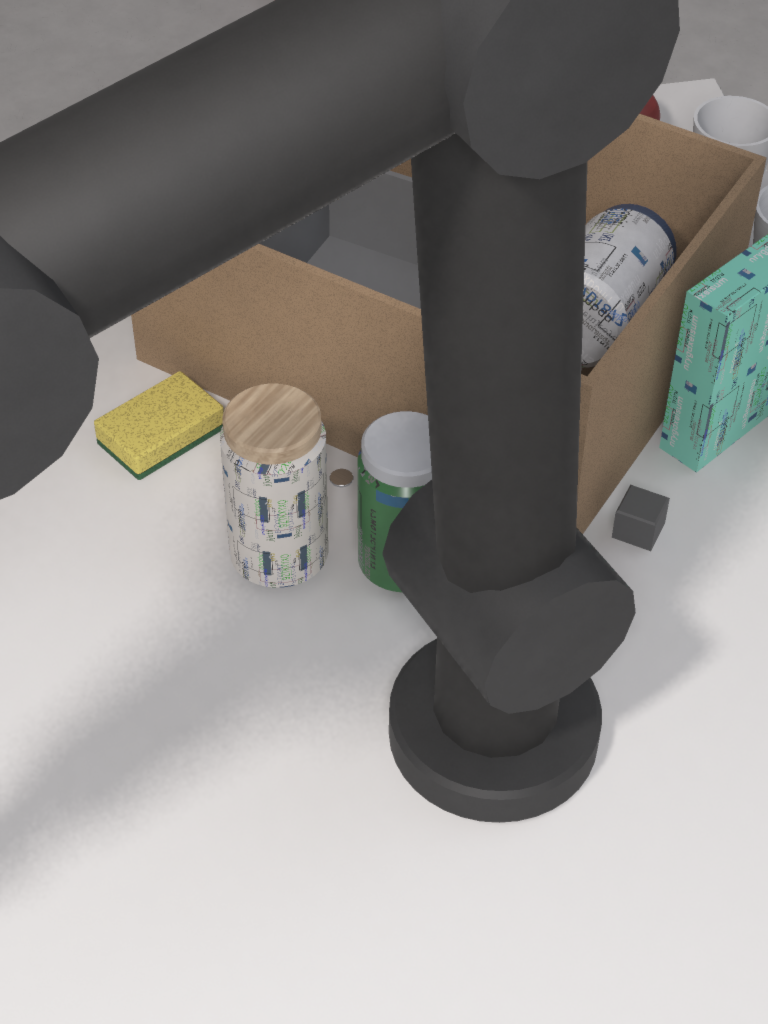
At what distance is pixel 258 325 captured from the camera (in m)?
1.341

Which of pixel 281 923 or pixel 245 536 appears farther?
pixel 245 536

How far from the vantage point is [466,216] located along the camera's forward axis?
811 millimetres

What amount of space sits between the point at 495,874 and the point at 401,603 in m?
0.231

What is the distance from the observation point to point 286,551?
1257 millimetres

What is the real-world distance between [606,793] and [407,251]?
55.4cm

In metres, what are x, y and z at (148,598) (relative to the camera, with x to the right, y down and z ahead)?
(-0.171, 0.063, 1.285)

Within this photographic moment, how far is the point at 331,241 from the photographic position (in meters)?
1.550

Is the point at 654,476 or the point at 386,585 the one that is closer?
the point at 386,585

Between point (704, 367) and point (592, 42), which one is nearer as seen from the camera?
point (592, 42)

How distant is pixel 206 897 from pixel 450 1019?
0.569 ft

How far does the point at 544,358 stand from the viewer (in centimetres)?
88.4

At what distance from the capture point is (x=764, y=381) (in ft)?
4.493

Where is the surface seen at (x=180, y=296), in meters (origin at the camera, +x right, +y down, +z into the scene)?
(-0.157, -0.167, 1.369)

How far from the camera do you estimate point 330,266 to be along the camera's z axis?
1.527 m

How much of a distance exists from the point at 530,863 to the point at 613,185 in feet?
1.949

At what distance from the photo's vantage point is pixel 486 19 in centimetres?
69.6
